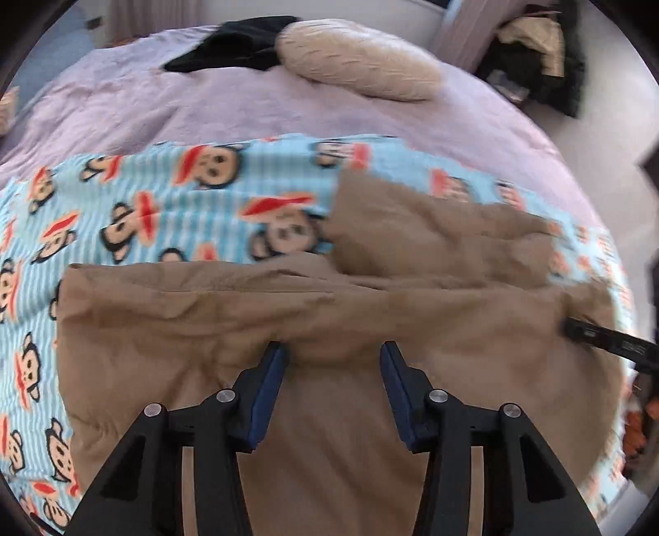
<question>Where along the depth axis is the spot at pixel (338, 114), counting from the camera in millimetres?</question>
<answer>318</answer>
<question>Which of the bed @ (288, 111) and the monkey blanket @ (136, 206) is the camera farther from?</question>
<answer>bed</answer>
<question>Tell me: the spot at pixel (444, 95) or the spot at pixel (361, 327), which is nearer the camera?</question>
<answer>spot at pixel (361, 327)</answer>
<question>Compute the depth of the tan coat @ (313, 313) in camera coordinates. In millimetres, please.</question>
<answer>120</answer>
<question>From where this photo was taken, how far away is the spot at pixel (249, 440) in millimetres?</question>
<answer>61</answer>
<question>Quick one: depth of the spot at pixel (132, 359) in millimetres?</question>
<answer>108</answer>
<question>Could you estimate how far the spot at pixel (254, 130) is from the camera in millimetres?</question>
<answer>279</answer>
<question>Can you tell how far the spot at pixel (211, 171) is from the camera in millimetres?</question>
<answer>222</answer>
